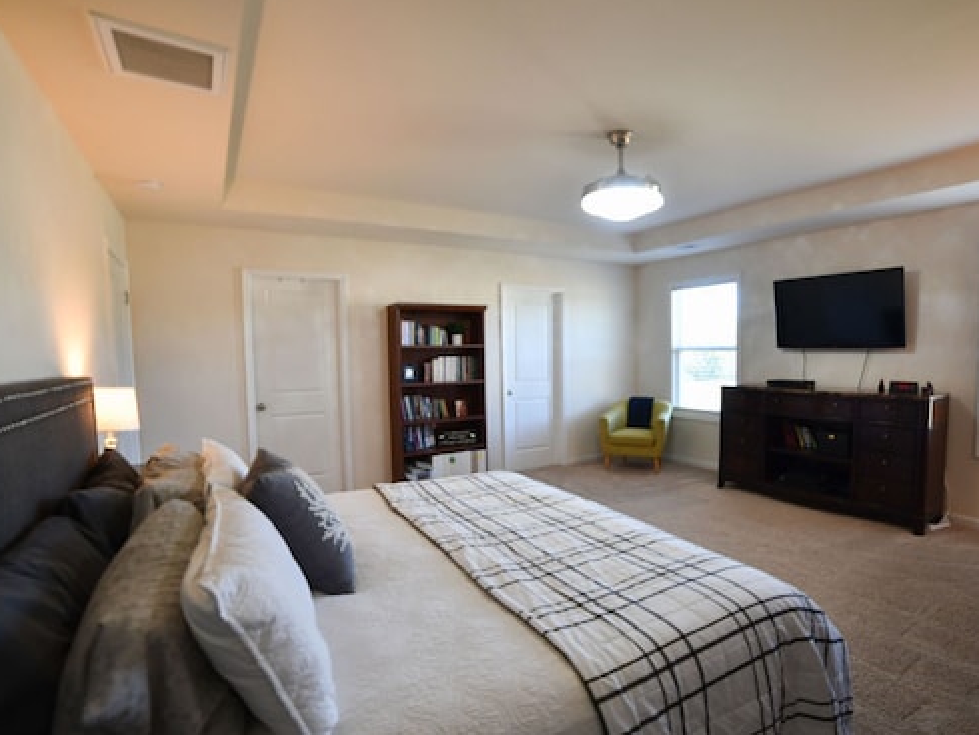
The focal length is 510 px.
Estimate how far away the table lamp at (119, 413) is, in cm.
246.9
